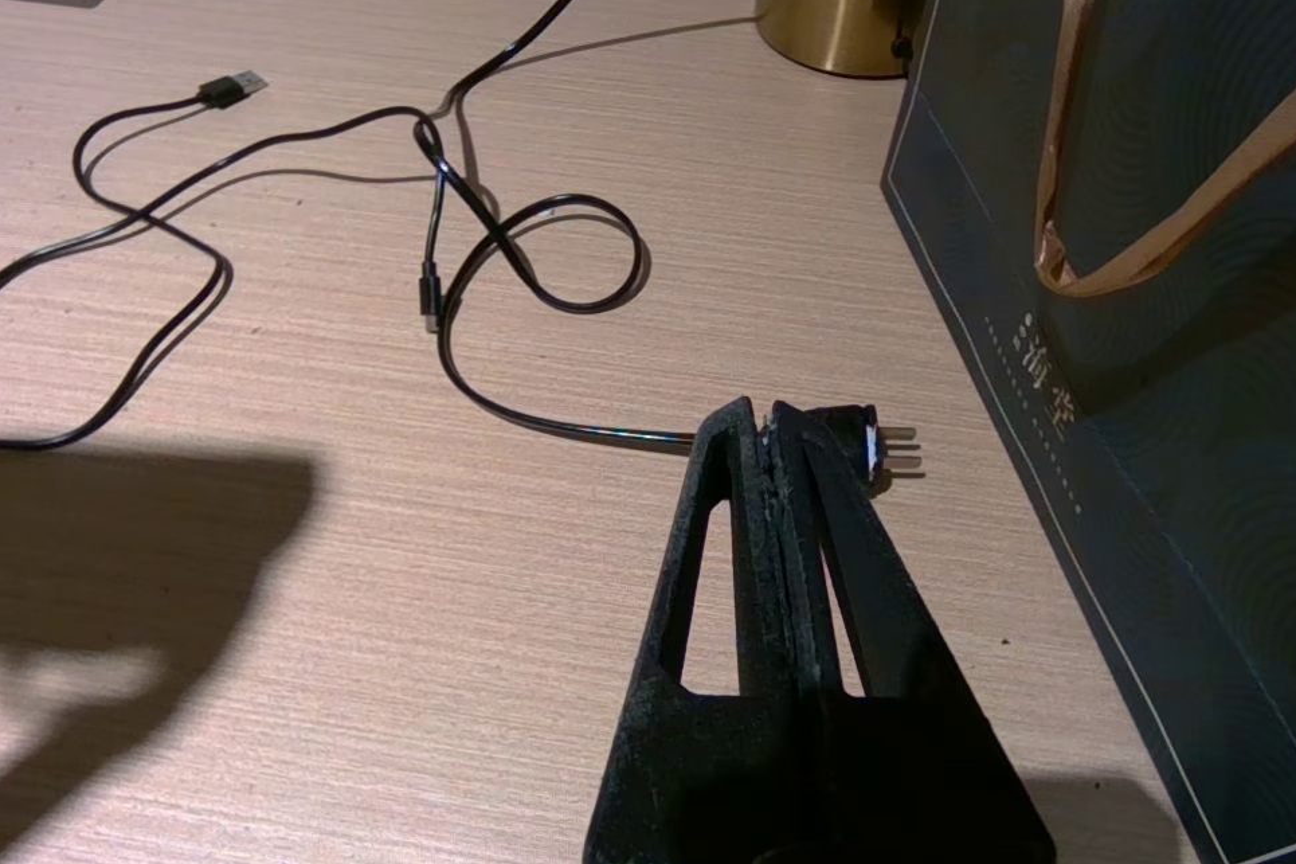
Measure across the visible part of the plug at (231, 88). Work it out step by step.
True span ≈ 3.2 cm
Edges: (201, 101), (261, 77)
Span in the image = √((261 - 201)² + (101 - 77)²) = 65 px
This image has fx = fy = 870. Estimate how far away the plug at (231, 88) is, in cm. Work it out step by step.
Depth = focal length × true span / span in the image = 870 × 3.2 / 65 = 42.8 cm
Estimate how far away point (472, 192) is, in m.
0.388
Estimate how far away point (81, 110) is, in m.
0.430
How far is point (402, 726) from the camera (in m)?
0.259
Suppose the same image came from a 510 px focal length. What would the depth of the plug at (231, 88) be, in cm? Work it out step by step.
Depth = focal length × true span / span in the image = 510 × 3.2 / 65 = 25.1 cm
